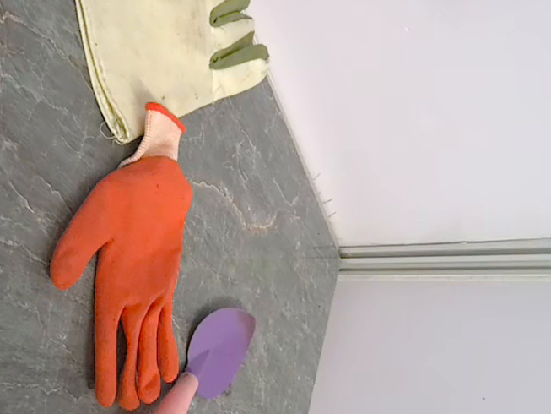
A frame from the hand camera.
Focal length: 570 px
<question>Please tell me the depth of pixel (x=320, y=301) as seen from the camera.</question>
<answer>~79.2 cm.</answer>
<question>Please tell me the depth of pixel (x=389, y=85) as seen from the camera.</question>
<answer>~69.4 cm.</answer>
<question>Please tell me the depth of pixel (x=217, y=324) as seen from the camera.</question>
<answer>~50.6 cm.</answer>
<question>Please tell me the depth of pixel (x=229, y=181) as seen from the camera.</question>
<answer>~56.3 cm.</answer>
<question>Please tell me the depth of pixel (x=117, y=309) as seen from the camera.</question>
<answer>~36.9 cm.</answer>
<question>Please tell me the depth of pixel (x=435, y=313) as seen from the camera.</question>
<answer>~83.1 cm.</answer>
